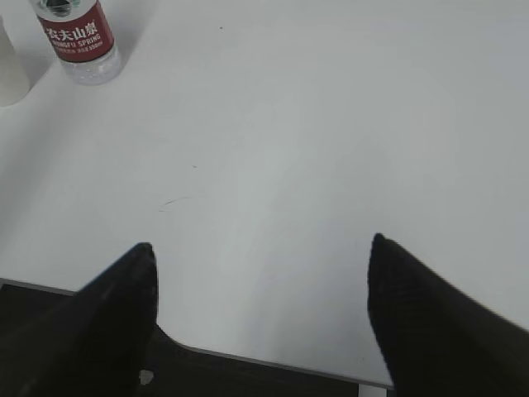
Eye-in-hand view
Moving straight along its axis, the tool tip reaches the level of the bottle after 35 cm.
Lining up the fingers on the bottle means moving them 18 cm to the left and 4 cm up.
